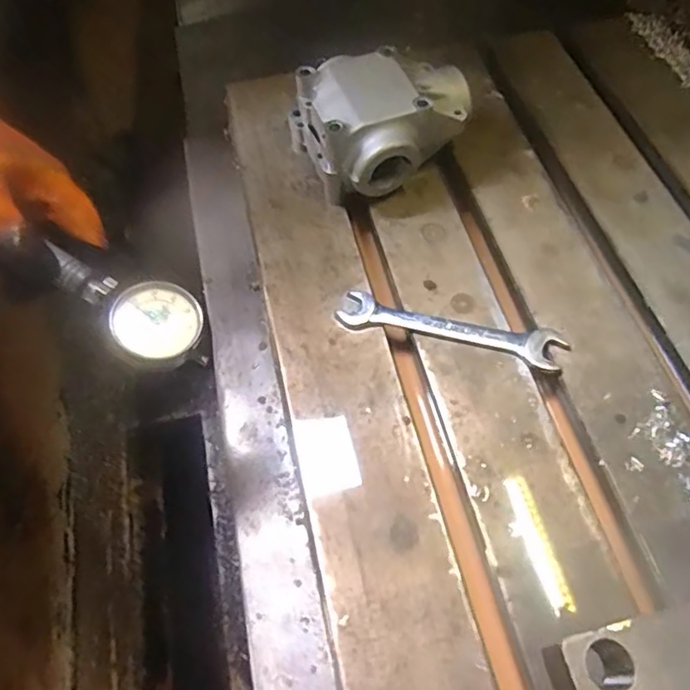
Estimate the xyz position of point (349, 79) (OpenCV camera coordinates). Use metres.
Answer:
(0.005, -0.240, 0.518)

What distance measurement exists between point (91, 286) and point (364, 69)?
12.28 inches

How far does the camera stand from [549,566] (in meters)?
0.39

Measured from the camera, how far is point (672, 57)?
24.88 inches

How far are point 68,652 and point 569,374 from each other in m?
0.76

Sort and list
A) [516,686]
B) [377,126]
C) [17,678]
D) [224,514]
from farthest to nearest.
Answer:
1. [224,514]
2. [17,678]
3. [377,126]
4. [516,686]

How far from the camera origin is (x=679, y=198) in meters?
0.54

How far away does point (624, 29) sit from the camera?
0.67 m

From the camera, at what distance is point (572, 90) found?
24.42 inches

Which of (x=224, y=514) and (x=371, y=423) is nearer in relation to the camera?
(x=371, y=423)

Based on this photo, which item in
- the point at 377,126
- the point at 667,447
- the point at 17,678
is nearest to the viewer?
the point at 667,447

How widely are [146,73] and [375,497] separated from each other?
1.28 metres

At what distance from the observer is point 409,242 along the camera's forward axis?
0.52 metres

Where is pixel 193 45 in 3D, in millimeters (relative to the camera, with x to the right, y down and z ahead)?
(-223, -440, 843)

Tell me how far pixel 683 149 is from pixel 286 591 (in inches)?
21.38

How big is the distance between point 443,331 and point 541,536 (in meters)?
0.17

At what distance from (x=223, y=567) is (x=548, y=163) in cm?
70.4

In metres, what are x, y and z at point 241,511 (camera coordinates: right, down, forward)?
(-0.084, 0.134, 0.494)

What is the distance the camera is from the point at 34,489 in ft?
2.84

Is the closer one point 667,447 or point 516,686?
point 516,686

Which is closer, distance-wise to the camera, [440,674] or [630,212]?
[440,674]

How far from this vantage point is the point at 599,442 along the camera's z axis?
16.86 inches

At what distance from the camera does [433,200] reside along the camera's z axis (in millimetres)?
551
